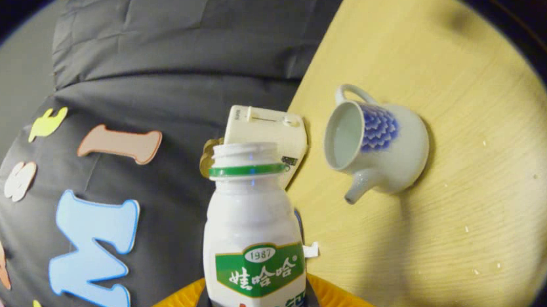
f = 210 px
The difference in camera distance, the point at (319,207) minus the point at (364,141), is 0.204m.
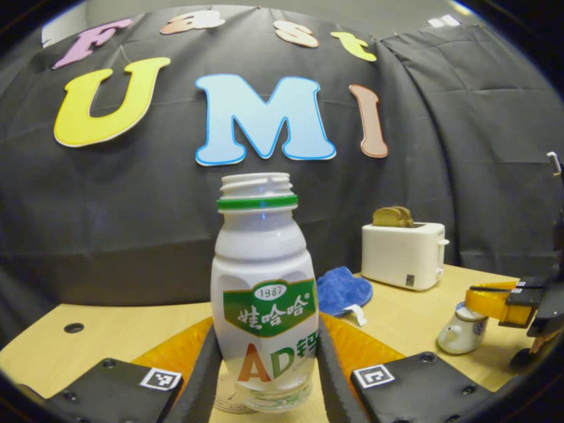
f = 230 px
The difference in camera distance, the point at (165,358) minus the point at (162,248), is -0.334m.
